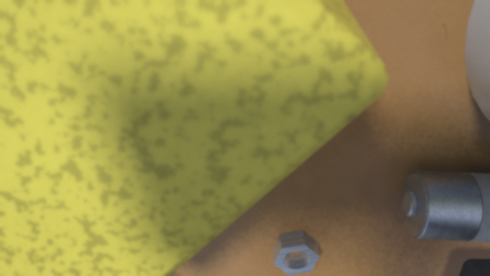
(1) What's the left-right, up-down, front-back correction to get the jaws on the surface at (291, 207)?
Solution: Left by 0.1 cm; up by 1.1 cm; forward by 1.0 cm
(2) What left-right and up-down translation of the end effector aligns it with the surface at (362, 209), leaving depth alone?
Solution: Right by 1.6 cm; up by 1.0 cm
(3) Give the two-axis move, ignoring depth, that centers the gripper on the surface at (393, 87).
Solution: Right by 1.7 cm; up by 4.2 cm
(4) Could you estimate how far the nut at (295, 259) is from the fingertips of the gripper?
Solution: About 1.0 cm
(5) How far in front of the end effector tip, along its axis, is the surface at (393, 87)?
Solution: About 1.0 cm
